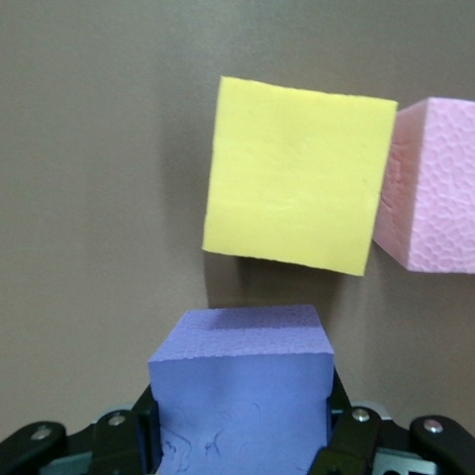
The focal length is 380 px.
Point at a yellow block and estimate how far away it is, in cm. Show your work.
Location: (301, 155)
Edges: (282, 260), (308, 91)
Size in the image = √((308 - 282)² + (260 - 91)²) = 171 px
True size ≈ 5.8 cm
Distance = focal length × true size / size in the image = 380 × 5.8 / 171 = 12.9 cm
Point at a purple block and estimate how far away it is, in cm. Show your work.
Location: (241, 376)
Edges: (152, 390), (330, 390)
Size in the image = 330 - 152 = 178 px
True size ≈ 5.9 cm
Distance = focal length × true size / size in the image = 380 × 5.9 / 178 = 12.6 cm
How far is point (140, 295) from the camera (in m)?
0.207
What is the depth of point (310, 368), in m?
0.126
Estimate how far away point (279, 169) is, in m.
0.131
